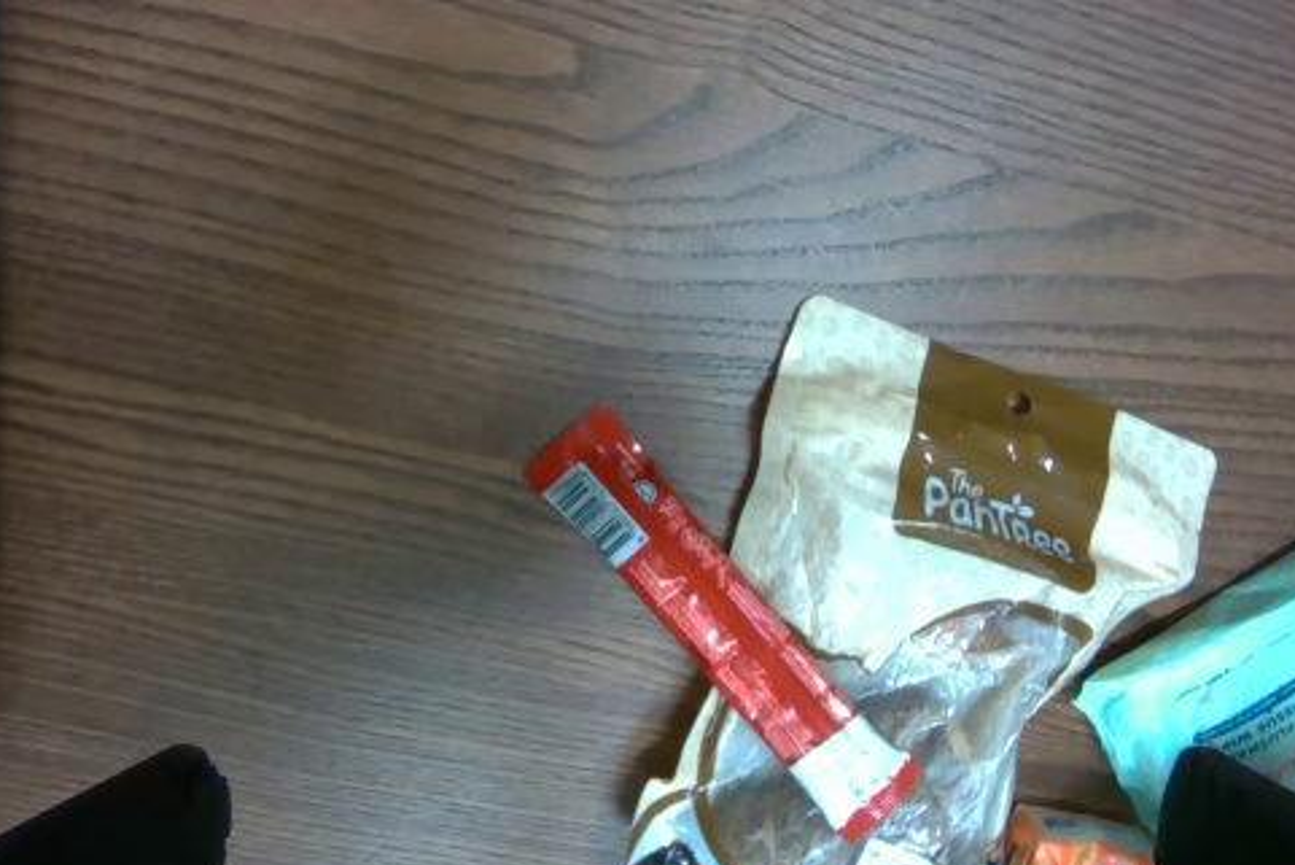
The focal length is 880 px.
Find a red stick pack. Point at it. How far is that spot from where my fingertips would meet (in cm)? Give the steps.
Where the fingertips would meet: at (671, 796), depth ~ 9.5 cm
Red stick pack: at (596, 475), depth ~ 26.5 cm
Ahead = object depth - fingertip depth = 26.5 - 9.5 = 17.0 cm
Right of the fingertips ~ -2.4 cm
Down from the fingertips ~ -3.7 cm
Straight-line distance = sqrt(ahead**2 + right**2 + down**2) = sqrt(17.0**2 + (-2.4)**2 + (-3.7)**2) = 17.6 cm
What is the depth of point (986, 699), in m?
0.282
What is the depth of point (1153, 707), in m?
0.295
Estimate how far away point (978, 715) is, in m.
0.283
